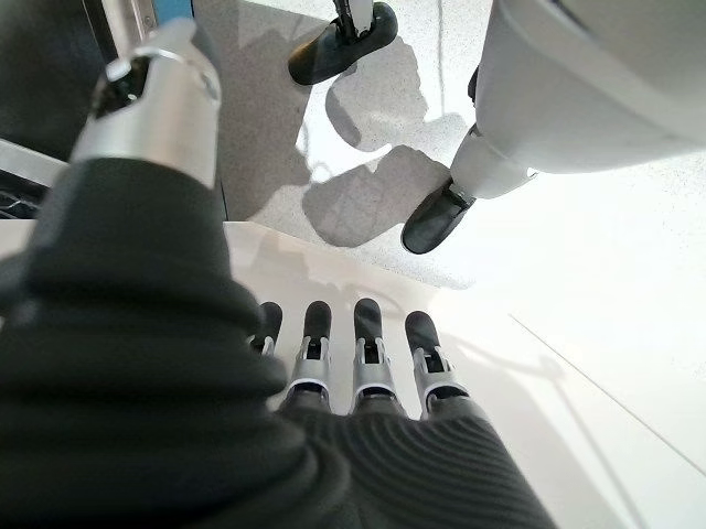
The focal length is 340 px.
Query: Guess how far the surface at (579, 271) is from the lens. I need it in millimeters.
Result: Estimated at 561 mm.
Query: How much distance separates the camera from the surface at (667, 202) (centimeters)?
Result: Maybe 53.6 cm.
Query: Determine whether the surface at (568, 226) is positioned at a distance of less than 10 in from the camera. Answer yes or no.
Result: no
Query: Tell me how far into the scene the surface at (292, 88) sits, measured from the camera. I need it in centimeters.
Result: Around 60.6 cm.
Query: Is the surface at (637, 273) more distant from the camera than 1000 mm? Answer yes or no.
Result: no
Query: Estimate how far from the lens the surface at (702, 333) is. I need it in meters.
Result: 0.538 m from the camera.
